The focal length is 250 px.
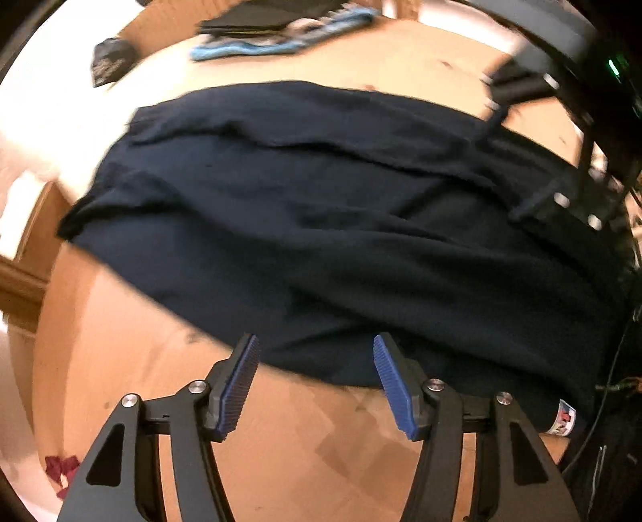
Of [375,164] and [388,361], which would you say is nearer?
[388,361]

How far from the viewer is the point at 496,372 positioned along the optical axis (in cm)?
14.1

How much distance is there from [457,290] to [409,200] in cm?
8.2

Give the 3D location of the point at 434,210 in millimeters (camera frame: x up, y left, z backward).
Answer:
(49, -98, -185)

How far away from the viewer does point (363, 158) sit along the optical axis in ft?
0.69

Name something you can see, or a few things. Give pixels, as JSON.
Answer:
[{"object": "small red-white-blue label", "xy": [563, 421]}]

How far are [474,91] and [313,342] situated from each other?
16.69 inches

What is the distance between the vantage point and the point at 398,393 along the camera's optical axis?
0.08 meters

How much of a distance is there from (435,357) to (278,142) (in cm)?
23.7

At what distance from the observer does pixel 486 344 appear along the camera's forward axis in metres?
0.14

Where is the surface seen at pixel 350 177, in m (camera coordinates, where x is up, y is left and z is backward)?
(0.081, -0.031, -0.207)

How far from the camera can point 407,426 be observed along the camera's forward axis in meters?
0.06

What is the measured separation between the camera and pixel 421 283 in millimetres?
161

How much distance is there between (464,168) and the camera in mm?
184

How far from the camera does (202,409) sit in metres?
0.07

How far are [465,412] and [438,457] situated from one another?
0.086 feet

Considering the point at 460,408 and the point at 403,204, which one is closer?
the point at 460,408

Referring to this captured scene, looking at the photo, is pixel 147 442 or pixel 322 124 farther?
pixel 322 124
